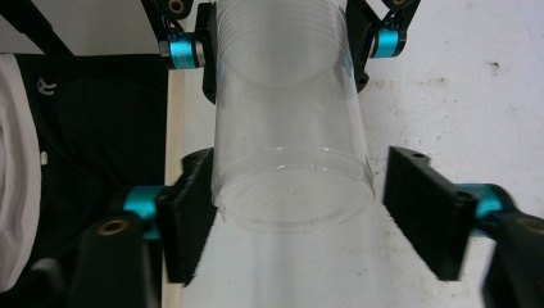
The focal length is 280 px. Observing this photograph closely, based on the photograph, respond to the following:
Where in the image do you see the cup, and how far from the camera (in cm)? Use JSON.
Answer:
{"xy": [289, 128], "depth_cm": 7.8}

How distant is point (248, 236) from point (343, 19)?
14.5 cm

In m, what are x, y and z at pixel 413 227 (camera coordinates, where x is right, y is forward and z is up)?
(0.044, 0.086, -0.023)

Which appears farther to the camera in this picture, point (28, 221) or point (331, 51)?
point (28, 221)

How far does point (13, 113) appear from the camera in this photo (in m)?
0.31

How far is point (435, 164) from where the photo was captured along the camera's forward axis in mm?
209

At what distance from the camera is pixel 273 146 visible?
0.08 metres

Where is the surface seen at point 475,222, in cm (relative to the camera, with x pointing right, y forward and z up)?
(5.1, 6.9, -1.7)

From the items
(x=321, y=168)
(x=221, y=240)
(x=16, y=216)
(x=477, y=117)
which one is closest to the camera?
(x=321, y=168)

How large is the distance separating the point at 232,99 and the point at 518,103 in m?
0.25

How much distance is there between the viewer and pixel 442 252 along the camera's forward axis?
74 millimetres

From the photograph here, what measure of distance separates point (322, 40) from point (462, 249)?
0.07m

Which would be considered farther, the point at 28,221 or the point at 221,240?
the point at 28,221

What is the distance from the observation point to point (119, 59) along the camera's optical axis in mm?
445

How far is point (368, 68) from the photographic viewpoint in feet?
0.75

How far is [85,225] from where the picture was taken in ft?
1.02

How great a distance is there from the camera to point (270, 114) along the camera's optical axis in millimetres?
80

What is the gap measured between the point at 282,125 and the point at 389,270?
0.527 feet
